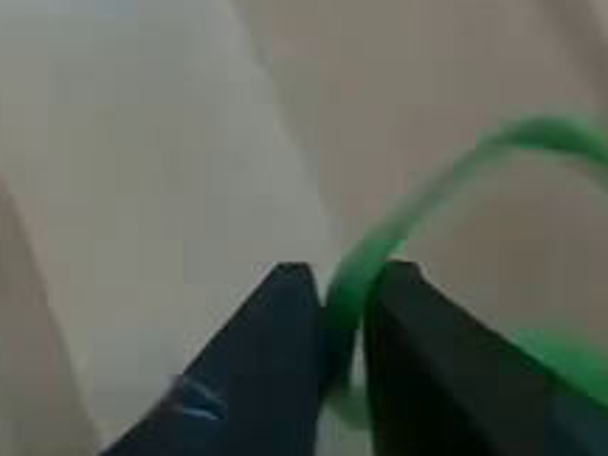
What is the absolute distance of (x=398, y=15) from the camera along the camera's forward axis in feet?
0.480

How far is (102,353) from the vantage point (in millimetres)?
137

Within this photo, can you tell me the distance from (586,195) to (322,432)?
2.04 inches

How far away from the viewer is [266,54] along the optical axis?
146 millimetres

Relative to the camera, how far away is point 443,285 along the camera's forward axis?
0.445ft

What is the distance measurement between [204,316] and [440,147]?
4.4cm

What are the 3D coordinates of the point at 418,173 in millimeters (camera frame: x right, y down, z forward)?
(17, -9, 140)

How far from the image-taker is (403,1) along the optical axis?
5.78 inches

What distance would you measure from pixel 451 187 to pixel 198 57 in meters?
0.045

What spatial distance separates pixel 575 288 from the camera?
5.28 inches

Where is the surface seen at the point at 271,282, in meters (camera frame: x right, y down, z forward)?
(-0.004, 0.006, 0.100)

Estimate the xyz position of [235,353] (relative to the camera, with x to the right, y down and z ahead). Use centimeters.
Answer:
(-0.6, 1.1, 8.1)

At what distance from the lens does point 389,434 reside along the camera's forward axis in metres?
0.093

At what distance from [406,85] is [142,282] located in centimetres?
5.1

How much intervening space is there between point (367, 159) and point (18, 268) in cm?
5.6

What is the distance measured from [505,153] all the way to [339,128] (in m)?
0.025

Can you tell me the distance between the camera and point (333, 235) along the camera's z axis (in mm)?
139

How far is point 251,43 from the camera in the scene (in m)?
0.147
